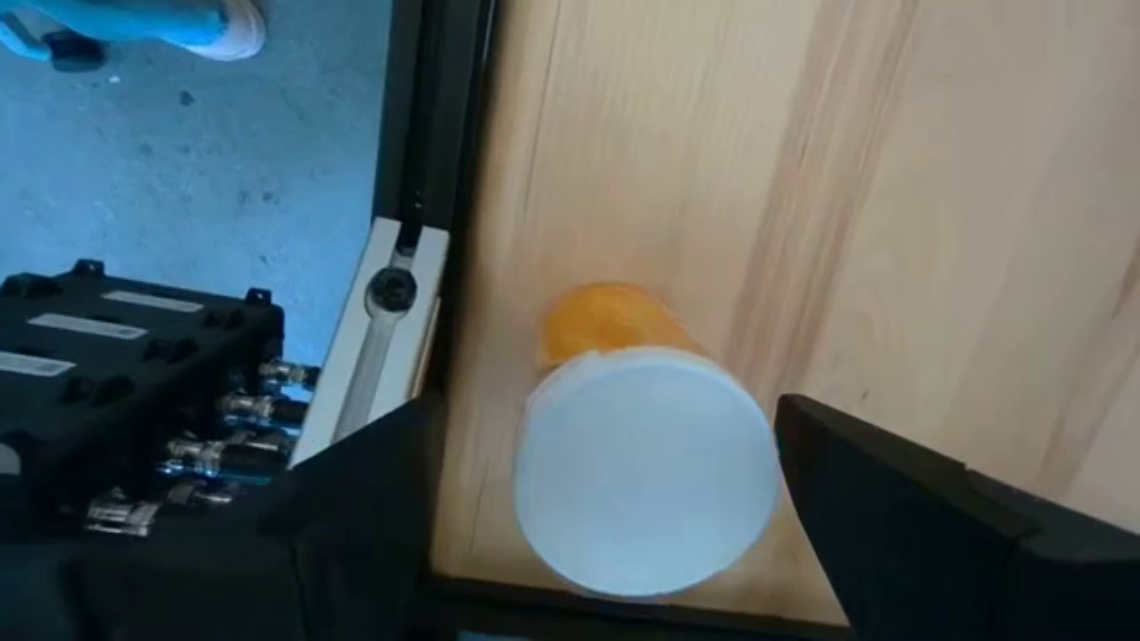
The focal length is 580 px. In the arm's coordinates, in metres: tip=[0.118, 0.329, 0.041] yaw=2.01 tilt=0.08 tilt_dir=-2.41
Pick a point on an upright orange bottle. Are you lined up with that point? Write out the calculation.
Upright orange bottle: at (643, 453)
Going straight down, the gripper lands at: (624, 416)
Error right in the image ≈ 0.002 m
Error up in the image ≈ 0.001 m
Image right, in the arm's axes = (cos(yaw), sin(yaw)) = (cos(2.01), sin(2.01)) = (-0.425, 0.905)
Image up, in the arm's axes = (-sin(yaw), cos(yaw)) = (-0.905, -0.425)
Move = error right × image right + error up × image up = 0.002 × (-0.425, 0.905) + 0.001 × (-0.905, -0.425) = (-0.002, 0.001) m
Target = tip + move = (0.118, 0.329) + (-0.002, 0.001) = (0.116, 0.330) m
Distance to move = √((-0.002)² + 0.001²) = 0.002 m
Lined up (within 0.02 m)? 0.002 < 0.02, so yes
